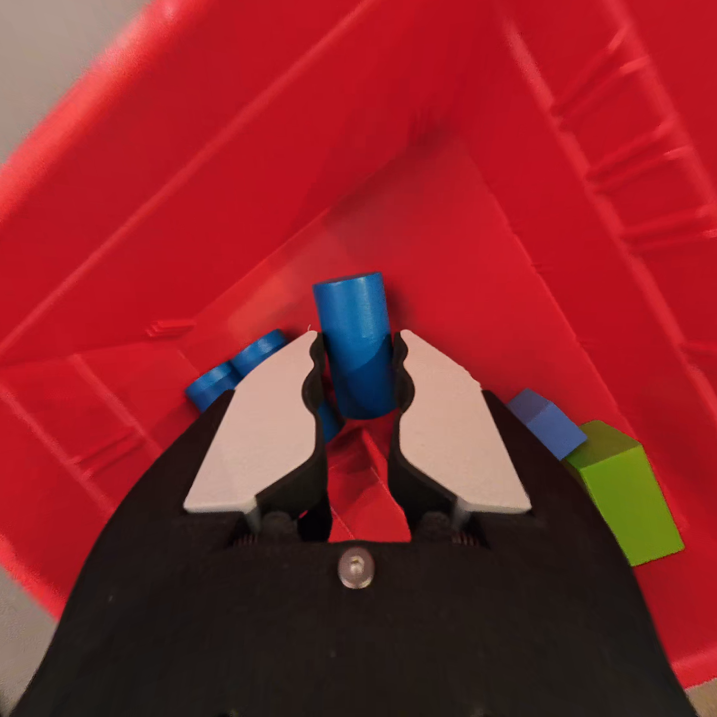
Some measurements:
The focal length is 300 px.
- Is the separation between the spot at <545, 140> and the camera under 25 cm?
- Yes
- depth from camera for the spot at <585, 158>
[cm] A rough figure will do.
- About 10 cm from the camera.
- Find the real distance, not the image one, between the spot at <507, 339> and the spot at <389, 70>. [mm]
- About 125 mm, straight-line.
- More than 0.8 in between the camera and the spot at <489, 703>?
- Yes
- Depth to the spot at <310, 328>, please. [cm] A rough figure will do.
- About 17 cm.
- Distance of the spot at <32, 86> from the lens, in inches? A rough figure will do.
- Roughly 6 in from the viewpoint.
